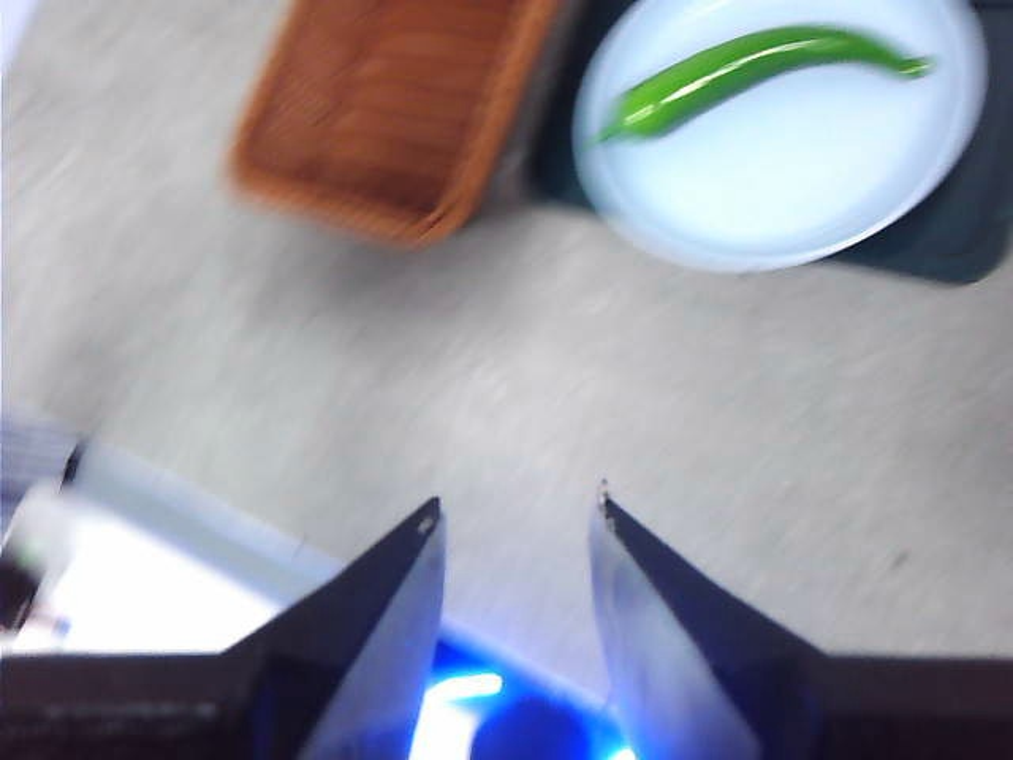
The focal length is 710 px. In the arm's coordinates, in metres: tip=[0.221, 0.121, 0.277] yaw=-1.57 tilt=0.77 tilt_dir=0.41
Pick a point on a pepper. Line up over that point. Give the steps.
Pepper: pixel (736, 64)
Spot straight below the gripper: (698, 582)
Error right in the picture: about 0.043 m
Error up in the picture: about 0.270 m
Picture right, in the arm's axes = (cos(yaw), sin(yaw)) = (cos(-1.57), sin(-1.57)) = (0.001, -1.000)
Picture up, in the arm's axes = (-sin(yaw), cos(yaw)) = (1.000, 0.001)
Move = error right * picture right + error up * picture up = 0.043 * (0.001, -1.000) + 0.270 * (1.000, 0.001) = (0.270, -0.043) m
Target = tip + move = (0.221, 0.121) + (0.270, -0.043) = (0.491, 0.078) m
Distance to move = sqrt(0.270^2 + (-0.043)^2) = 0.273 m
Lined up before the move (within 0.02 m)? 0.273 >= 0.02, so no
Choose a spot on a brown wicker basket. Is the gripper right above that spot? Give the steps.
Brown wicker basket: pixel (377, 119)
Spot straight below the gripper: (698, 582)
Error right in the picture: about -0.200 m
Error up in the picture: about 0.315 m
Picture right, in the arm's axes = (cos(yaw), sin(yaw)) = (cos(-1.57), sin(-1.57)) = (0.001, -1.000)
Picture up, in the arm's axes = (-sin(yaw), cos(yaw)) = (1.000, 0.001)
Move = error right * picture right + error up * picture up = -0.200 * (0.001, -1.000) + 0.315 * (1.000, 0.001) = (0.315, 0.200) m
Target = tip + move = (0.221, 0.121) + (0.315, 0.200) = (0.536, 0.321) m
Distance to move = sqrt(0.315^2 + 0.200^2) = 0.373 m
Lined up (within 0.02 m)? 0.373 >= 0.02, so no
